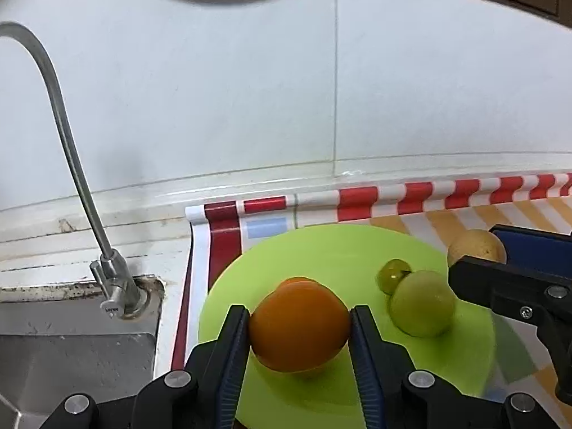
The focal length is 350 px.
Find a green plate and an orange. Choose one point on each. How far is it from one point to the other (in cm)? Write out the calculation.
Green plate: pixel (313, 416), depth ≈ 18.6 cm
Orange: pixel (301, 325), depth ≈ 10.8 cm
Offset across the image ≈ 8.3 cm
Depth offset = 18.6 - 10.8 = 7.8 cm
Straight-line distance = √(offset across the image² + depth offset²) = √(8.3² + 7.8²) = 11.4 cm
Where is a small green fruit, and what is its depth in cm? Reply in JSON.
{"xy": [422, 302], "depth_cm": 22.1}
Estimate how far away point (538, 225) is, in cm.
35.4
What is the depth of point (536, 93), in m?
0.335
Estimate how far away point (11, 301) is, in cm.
28.2
